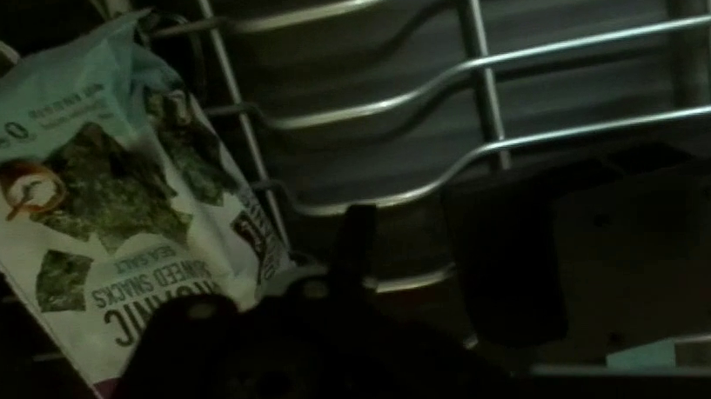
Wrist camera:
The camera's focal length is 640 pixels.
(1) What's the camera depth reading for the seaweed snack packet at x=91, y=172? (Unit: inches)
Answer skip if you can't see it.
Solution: I'd estimate 7.9 inches.
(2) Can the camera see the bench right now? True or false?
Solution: False
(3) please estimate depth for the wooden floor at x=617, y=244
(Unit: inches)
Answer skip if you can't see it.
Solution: skip
